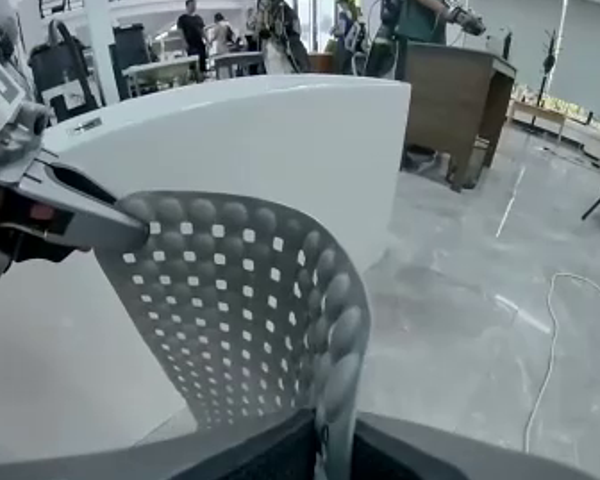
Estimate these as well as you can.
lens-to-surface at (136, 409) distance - 43.8 cm
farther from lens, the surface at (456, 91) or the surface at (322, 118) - The surface at (456, 91)
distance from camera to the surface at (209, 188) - 40.1 cm
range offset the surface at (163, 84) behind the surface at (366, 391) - 209.5 cm
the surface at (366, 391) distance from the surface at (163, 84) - 334.7 cm
